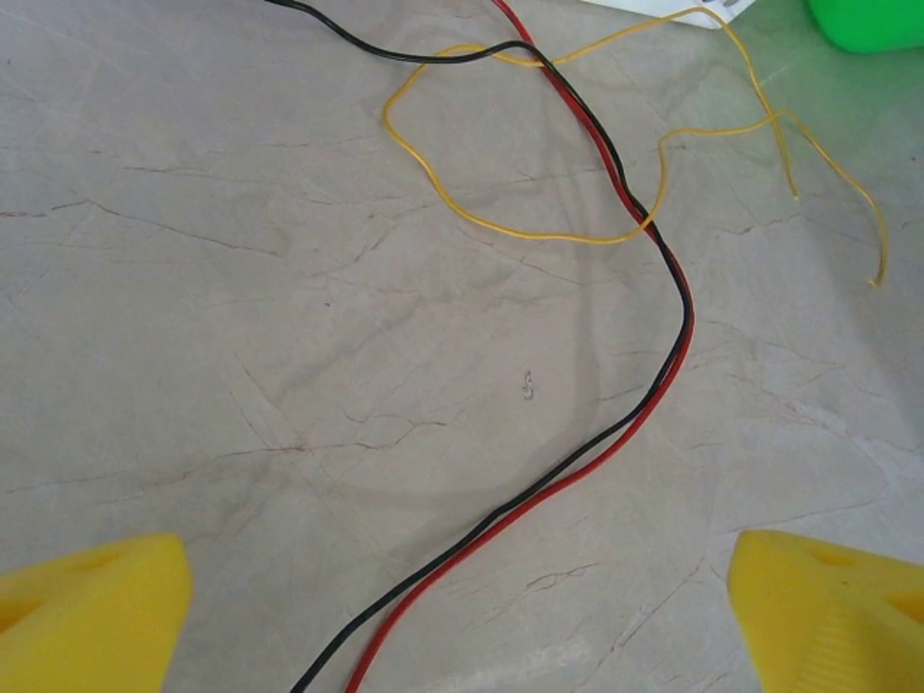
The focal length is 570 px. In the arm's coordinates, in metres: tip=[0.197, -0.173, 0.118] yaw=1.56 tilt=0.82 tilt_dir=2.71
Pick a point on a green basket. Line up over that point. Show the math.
Green basket: at (858, 25)
Where the gripper would land: (330, 537)
Error right in the picture ≈ 0.289 m
Error up in the picture ≈ 0.283 m
Picture right, in the arm's axes = (cos(yaw), sin(yaw)) = (cos(1.56), sin(1.56)) = (0.011, 1.000)
Picture up, in the arm's axes = (-sin(yaw), cos(yaw)) = (-1.000, 0.011)
Move = error right × picture right + error up × picture up = 0.289 × (0.011, 1.000) + 0.283 × (-1.000, 0.011) = (-0.280, 0.292) m
Goal = tip + move = (0.197, -0.173) + (-0.280, 0.292) = (-0.083, 0.119) m
Length of the move = √((-0.280)² + 0.292²) = 0.405 m
Lined up already (within 0.02 m)? 0.405 ≥ 0.02, so no
